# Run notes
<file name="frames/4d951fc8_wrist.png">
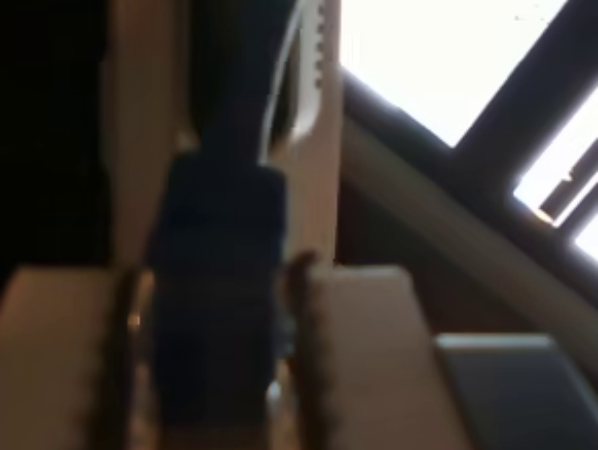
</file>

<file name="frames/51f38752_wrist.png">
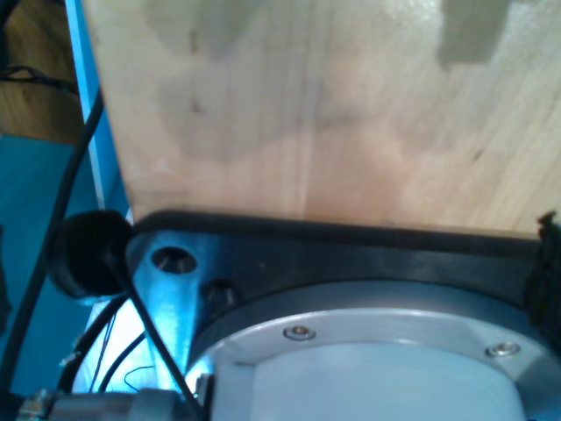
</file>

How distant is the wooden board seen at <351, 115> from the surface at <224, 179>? Approximately 0.03 m.
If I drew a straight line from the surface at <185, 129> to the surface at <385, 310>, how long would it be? Approximately 0.06 m.
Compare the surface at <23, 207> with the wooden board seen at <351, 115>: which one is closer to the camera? The wooden board seen at <351, 115>.
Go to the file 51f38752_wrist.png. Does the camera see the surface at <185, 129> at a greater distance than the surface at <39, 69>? Nope.
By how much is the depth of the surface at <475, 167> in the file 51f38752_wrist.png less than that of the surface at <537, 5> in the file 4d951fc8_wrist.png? 2.39 m.
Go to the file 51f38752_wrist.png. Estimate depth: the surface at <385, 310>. Approximately 0.13 m.
